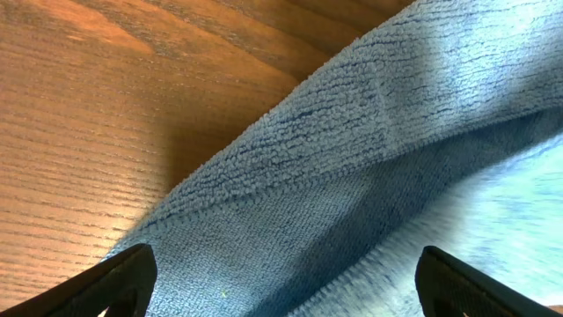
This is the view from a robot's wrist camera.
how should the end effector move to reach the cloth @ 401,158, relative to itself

That's 5.6 cm right, 1.3 cm up and 5.1 cm forward.

